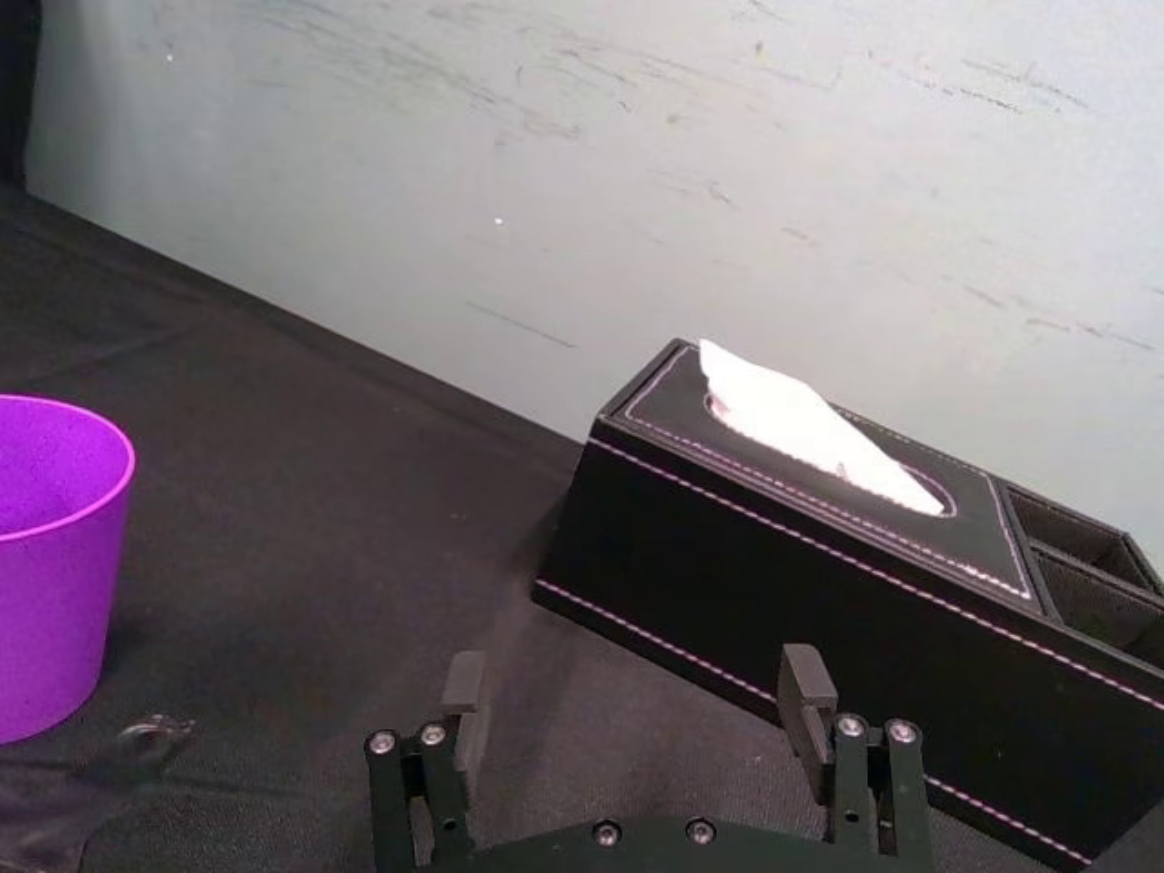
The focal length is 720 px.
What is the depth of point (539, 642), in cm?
29.3
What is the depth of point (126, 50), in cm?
75.1
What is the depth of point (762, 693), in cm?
29.1
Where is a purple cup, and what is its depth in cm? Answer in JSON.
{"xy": [53, 561], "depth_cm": 16.9}
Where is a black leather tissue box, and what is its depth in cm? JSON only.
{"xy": [821, 564], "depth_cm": 25.9}
